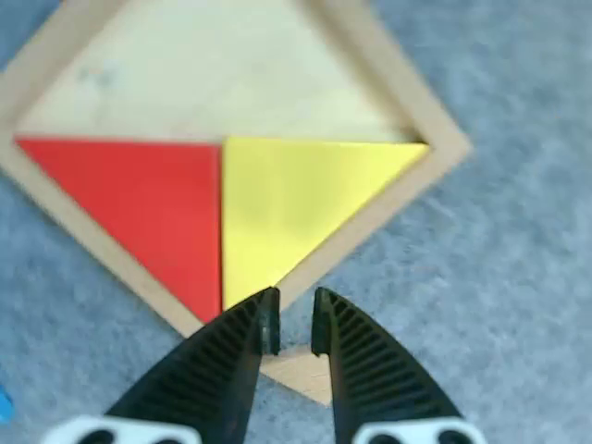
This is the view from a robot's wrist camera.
Input: What is the direct line distance between point (274, 377) and the yellow triangle seen at (296, 199), in centimetres? Number only.
Output: 7.5
Input: Point (413, 422) vs the yellow triangle seen at (296, 199): is the first one farther from the camera?
Output: no
Input: Distance from point (148, 60) to point (513, 246), in centimetres? Number only.
Output: 14.6
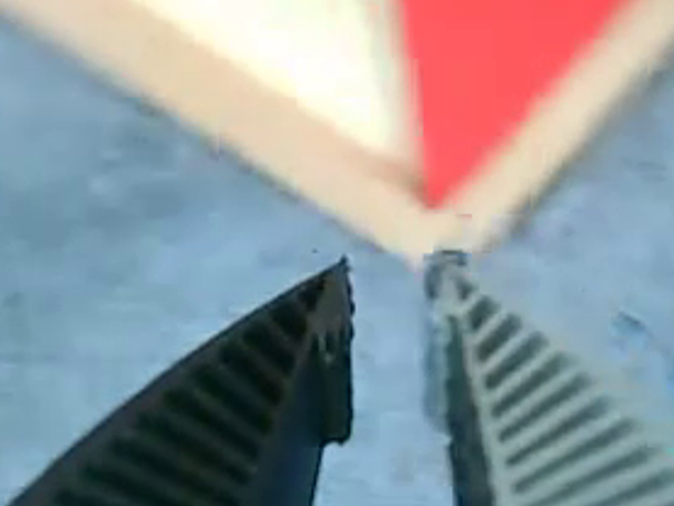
Input: What is the direct line distance between point (6, 120) and point (480, 186), in centimetres? Number only.
Output: 7.6
Input: Point (395, 40) vs point (130, 448): is the first one farther from the camera?
Output: yes
Input: Distance from point (288, 13) to point (395, 40), in centimetres? Number only.
Output: 1.6
